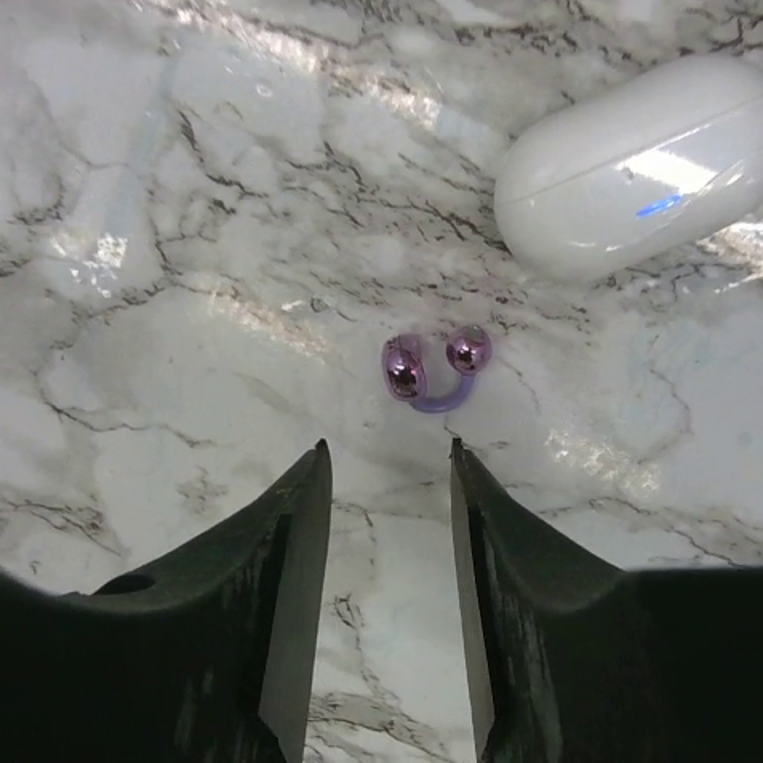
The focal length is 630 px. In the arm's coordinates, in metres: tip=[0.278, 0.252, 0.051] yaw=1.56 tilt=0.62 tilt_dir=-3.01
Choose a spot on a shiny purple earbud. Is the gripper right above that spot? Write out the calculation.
Shiny purple earbud: pixel (469, 347)
Spot straight below the gripper: (407, 416)
Offset right in the picture ≈ 0.018 m
Offset up in the picture ≈ 0.022 m
Picture right, in the arm's axes = (cos(yaw), sin(yaw)) = (cos(1.56), sin(1.56)) = (0.011, 1.000)
Picture up, in the arm's axes = (-sin(yaw), cos(yaw)) = (-1.000, 0.011)
Move = offset right × picture right + offset up × picture up = 0.018 × (0.011, 1.000) + 0.022 × (-1.000, 0.011) = (-0.022, 0.018) m
New position = tip + move = (0.278, 0.252) + (-0.022, 0.018) = (0.256, 0.270) m
Length of the move = √((-0.022)² + 0.018²) = 0.028 m
Lined up (within 0.02 m)? 0.028 ≥ 0.02, so no
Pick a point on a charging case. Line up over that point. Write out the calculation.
Charging case: pixel (629, 175)
Spot straight below the gripper: (407, 416)
Offset right in the picture ≈ 0.052 m
Offset up in the picture ≈ 0.066 m
Picture right, in the arm's axes = (cos(yaw), sin(yaw)) = (cos(1.56), sin(1.56)) = (0.011, 1.000)
Picture up, in the arm's axes = (-sin(yaw), cos(yaw)) = (-1.000, 0.011)
Move = offset right × picture right + offset up × picture up = 0.052 × (0.011, 1.000) + 0.066 × (-1.000, 0.011) = (-0.065, 0.053) m
New position = tip + move = (0.278, 0.252) + (-0.065, 0.053) = (0.213, 0.305) m
Length of the move = √((-0.065)² + 0.053²) = 0.084 m
Lined up already (within 0.02 m)? 0.084 ≥ 0.02, so no
